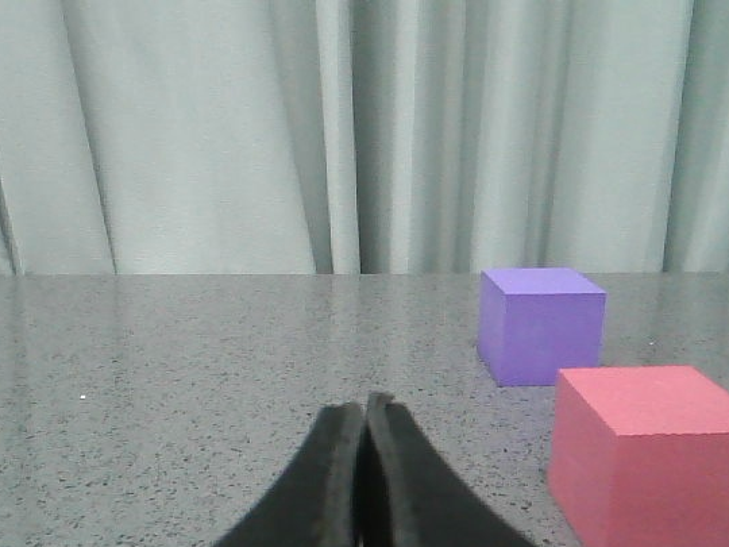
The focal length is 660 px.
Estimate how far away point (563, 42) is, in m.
0.65
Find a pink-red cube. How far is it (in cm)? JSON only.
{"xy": [662, 465], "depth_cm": 23.6}
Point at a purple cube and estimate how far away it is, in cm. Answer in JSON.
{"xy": [542, 314], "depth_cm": 39.5}
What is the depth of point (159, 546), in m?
0.26
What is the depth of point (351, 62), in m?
0.63
